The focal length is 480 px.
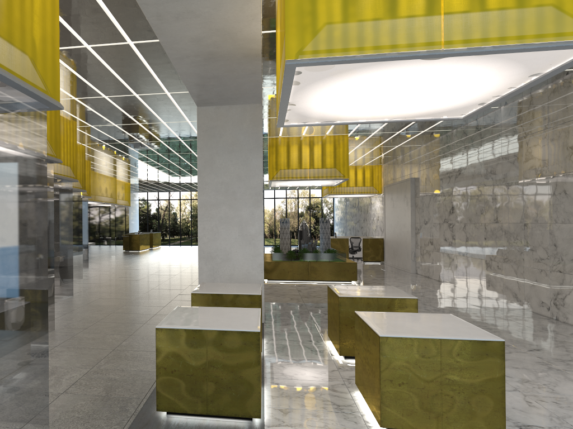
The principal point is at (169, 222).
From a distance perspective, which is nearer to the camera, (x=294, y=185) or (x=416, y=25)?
(x=416, y=25)

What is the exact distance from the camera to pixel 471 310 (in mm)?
13080

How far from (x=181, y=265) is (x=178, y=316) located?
68.6 ft

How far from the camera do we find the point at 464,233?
1713cm

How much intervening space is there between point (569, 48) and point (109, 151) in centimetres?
1954

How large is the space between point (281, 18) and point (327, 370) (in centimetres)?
549

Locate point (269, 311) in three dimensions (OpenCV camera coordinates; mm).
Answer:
(2712, 2471, 13056)

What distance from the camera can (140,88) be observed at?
40.0 ft

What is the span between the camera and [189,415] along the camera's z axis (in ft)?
19.6

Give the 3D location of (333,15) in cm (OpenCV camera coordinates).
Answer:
(171, -215, 498)

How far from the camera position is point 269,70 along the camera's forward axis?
35.5 feet

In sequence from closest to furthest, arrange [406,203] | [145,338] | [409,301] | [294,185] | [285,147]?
[409,301]
[145,338]
[285,147]
[294,185]
[406,203]

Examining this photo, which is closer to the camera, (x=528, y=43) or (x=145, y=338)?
(x=528, y=43)

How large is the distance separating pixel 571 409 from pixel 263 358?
4.28 metres

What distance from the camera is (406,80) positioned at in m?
5.75

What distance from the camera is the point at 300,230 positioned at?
22932mm

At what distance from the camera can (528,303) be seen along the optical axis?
1304 centimetres

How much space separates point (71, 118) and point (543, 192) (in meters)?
13.5

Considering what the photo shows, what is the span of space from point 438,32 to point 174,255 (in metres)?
31.6

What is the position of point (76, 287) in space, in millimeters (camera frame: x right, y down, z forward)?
(-3592, 2519, 18293)

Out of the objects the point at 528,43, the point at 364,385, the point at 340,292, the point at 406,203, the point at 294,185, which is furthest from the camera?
the point at 406,203

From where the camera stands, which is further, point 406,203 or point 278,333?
point 406,203

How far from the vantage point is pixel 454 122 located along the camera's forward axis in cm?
1649
